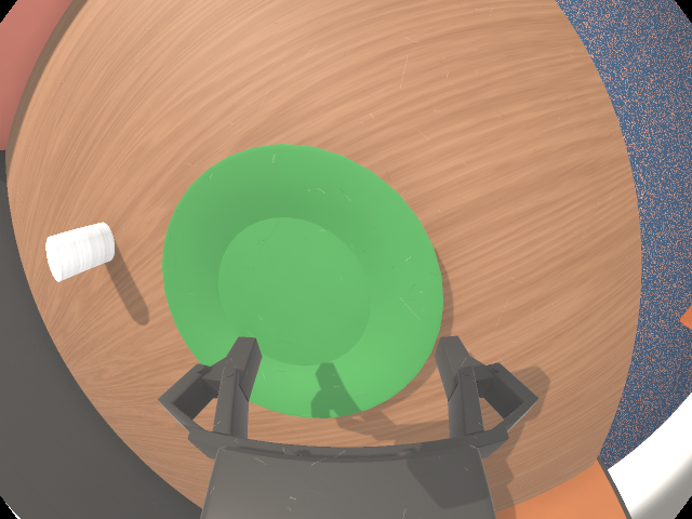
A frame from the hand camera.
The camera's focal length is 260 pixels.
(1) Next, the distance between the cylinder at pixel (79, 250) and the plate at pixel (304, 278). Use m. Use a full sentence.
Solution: distance from the cylinder at pixel (79, 250) to the plate at pixel (304, 278) is roughly 0.196 m
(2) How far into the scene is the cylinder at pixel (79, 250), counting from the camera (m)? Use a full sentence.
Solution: The cylinder at pixel (79, 250) has a depth from the camera of 0.134 m.
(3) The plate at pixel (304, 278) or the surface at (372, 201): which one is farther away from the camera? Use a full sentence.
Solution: Checking the plate at pixel (304, 278) against the surface at (372, 201), the farther from the camera turns out to be the plate at pixel (304, 278).
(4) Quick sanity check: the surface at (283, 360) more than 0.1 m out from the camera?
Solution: yes
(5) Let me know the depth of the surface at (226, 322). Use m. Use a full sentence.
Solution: Measured from the camera, the surface at (226, 322) is 0.169 m away.
